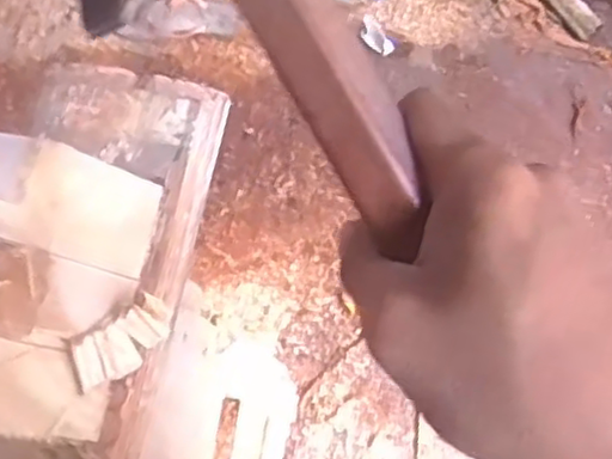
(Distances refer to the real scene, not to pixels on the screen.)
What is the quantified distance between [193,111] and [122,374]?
18.7 centimetres

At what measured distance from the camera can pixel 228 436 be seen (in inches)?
33.47

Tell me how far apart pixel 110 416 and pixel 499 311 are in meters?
0.359

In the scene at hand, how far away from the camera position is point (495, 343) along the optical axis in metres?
0.204

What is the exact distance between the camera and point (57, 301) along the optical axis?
0.489 meters

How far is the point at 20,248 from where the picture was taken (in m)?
0.481

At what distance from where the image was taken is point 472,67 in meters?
1.443

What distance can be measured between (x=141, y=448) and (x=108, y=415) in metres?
0.045

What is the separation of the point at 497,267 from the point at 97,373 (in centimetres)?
35.1

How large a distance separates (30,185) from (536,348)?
366 mm

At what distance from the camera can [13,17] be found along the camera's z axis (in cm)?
158.3

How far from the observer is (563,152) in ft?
4.632

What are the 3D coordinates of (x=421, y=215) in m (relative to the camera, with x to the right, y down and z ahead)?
(0.035, -0.004, 0.231)

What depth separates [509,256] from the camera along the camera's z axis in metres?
0.208

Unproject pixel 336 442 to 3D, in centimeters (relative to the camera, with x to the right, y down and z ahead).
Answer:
(5.2, 35.2, 127.2)

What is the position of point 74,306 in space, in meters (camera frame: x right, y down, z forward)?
(-0.140, 0.048, 0.494)

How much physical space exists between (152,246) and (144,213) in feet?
0.091

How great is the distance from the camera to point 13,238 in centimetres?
47.9
